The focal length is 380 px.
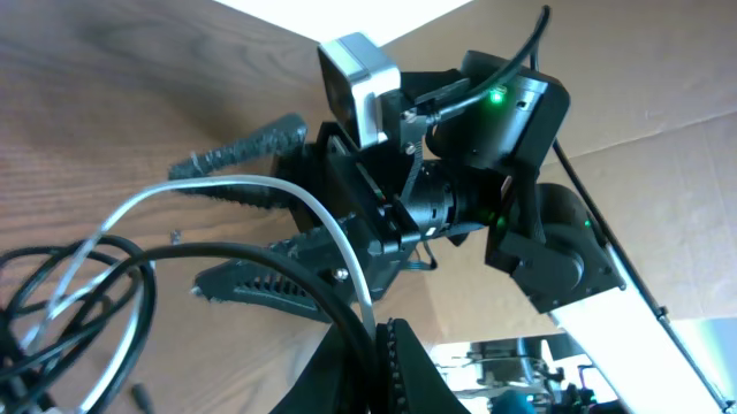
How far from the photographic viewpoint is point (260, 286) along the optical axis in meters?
0.176

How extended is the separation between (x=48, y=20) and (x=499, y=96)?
420 mm

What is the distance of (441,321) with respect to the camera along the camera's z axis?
1042 millimetres

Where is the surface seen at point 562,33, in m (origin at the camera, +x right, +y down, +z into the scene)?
(0.406, -0.369, 0.788)

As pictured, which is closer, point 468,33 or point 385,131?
point 385,131

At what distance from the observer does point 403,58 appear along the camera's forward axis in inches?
37.15

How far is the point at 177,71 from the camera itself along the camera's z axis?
1.543ft

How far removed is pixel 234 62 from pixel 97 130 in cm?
25.4

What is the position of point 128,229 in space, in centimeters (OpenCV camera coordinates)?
(-24.2, 2.2, 37.0)

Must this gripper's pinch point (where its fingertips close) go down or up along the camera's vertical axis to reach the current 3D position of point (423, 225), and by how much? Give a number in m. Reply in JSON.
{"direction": "up", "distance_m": 0.022}

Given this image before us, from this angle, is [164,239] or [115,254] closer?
[115,254]

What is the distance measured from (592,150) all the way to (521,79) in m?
0.725

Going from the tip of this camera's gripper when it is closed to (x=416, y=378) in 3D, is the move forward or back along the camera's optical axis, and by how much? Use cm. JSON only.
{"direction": "back", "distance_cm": 3.2}

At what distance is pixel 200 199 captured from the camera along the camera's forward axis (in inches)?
17.91

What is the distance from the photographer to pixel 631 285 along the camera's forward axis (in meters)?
0.260

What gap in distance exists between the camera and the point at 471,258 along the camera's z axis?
965 mm

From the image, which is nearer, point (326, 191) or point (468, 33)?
point (326, 191)

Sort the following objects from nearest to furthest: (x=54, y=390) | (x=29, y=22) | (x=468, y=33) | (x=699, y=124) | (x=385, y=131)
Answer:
1. (x=385, y=131)
2. (x=54, y=390)
3. (x=29, y=22)
4. (x=699, y=124)
5. (x=468, y=33)

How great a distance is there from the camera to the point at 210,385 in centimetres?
40.6

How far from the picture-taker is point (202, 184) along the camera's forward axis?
0.200m

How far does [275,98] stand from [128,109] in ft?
0.883

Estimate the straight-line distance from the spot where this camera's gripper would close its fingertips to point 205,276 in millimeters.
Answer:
94

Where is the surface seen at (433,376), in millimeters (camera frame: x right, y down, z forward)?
(11, 29, 65)

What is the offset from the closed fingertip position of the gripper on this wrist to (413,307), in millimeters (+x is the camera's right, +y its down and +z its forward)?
(106, 213, 824)

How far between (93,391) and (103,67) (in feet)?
1.028

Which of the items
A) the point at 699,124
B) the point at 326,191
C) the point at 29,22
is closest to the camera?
the point at 326,191
